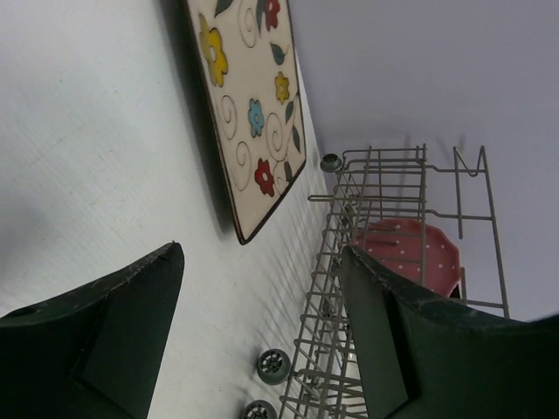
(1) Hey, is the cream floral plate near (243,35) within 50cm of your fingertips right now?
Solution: yep
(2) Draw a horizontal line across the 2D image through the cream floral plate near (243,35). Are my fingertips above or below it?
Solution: below
